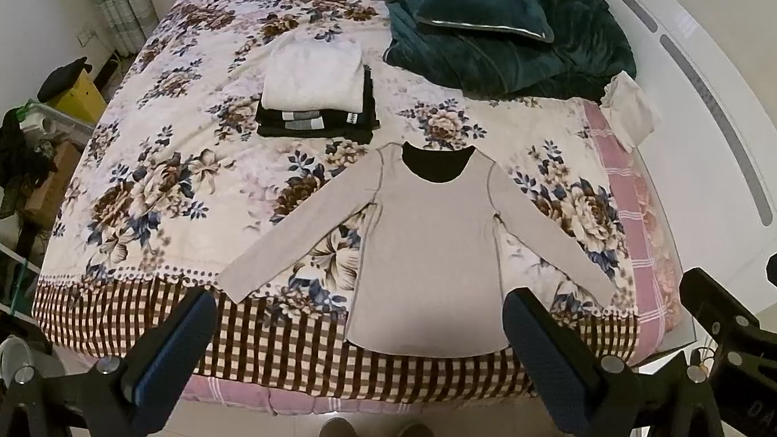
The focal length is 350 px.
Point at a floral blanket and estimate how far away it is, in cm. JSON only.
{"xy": [176, 184], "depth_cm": 79.0}
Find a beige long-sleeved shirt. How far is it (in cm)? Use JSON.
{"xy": [429, 295], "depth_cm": 64.0}
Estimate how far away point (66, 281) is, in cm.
64.9
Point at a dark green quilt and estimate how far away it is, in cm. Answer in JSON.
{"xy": [589, 49], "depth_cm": 80.1}
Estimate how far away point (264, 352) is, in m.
0.591
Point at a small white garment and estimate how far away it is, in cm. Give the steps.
Position in the image: (309, 74)
Endpoints: (266, 72), (364, 75)
Apparent span = sqrt((364 - 266)^2 + (75 - 72)^2) = 98 px
Actual span ≈ 23.5 cm
Depth = focal length * actual span / apparent span = 350 * 23.5 / 98 = 83.9 cm
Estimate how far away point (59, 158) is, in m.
1.207
